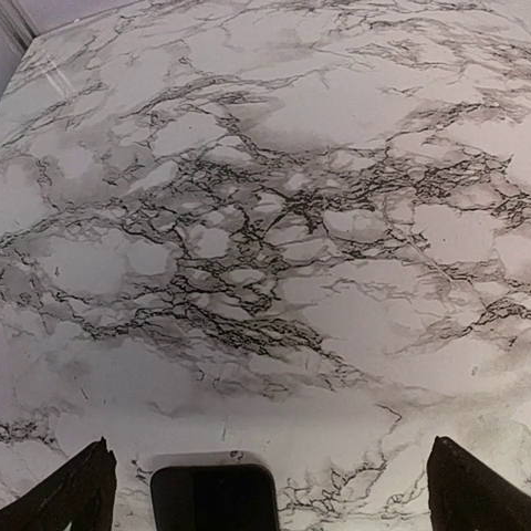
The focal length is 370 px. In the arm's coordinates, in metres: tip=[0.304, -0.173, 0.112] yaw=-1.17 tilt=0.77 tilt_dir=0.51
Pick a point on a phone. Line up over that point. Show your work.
Phone: at (195, 498)
Spot straight below the gripper: (293, 432)
Gap right in the picture ≈ -0.054 m
Gap up in the picture ≈ -0.039 m
Picture right, in the arm's axes = (cos(yaw), sin(yaw)) = (cos(-1.17), sin(-1.17)) = (0.390, -0.921)
Picture up, in the arm's axes = (-sin(yaw), cos(yaw)) = (0.921, 0.390)
Move = gap right × picture right + gap up × picture up = -0.054 × (0.390, -0.921) + (-0.039) × (0.921, 0.390) = (-0.057, 0.035) m
Target = tip + move = (0.304, -0.173) + (-0.057, 0.035) = (0.247, -0.138) m
Length of the move = √((-0.057)² + 0.035²) = 0.067 m
Lined up already (within 0.02 m)? 0.067 ≥ 0.02, so no
